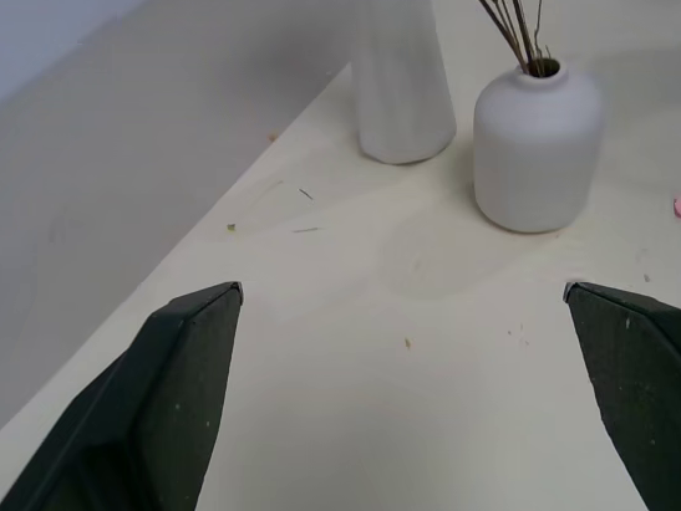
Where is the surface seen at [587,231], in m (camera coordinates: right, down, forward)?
(0.148, -0.014, 0.289)

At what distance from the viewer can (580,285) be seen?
0.345 feet

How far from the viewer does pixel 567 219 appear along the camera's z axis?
27.7 centimetres

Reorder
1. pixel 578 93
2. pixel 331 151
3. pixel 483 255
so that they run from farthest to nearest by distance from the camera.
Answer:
pixel 331 151 → pixel 483 255 → pixel 578 93

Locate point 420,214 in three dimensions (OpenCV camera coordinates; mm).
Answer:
(52, -27, 320)

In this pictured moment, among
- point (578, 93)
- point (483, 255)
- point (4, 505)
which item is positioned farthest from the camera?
point (483, 255)

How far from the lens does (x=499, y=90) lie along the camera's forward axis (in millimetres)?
246

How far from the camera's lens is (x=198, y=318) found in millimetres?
78

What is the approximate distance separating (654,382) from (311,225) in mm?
281

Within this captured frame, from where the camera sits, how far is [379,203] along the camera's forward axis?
0.335 metres

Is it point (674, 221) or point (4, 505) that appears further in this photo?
point (674, 221)

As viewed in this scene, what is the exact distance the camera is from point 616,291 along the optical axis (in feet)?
0.310

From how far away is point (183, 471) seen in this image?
0.232ft

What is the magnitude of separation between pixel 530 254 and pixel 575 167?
61 millimetres

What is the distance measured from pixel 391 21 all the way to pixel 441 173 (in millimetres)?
107

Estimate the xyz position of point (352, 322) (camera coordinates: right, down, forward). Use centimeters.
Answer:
(0.7, 3.9, 28.5)

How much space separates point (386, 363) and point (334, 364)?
0.095ft

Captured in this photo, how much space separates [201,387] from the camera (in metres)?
0.078

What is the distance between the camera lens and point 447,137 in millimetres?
335

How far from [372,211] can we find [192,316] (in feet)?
0.858

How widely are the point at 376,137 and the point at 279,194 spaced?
0.085 meters

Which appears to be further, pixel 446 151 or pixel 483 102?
pixel 446 151
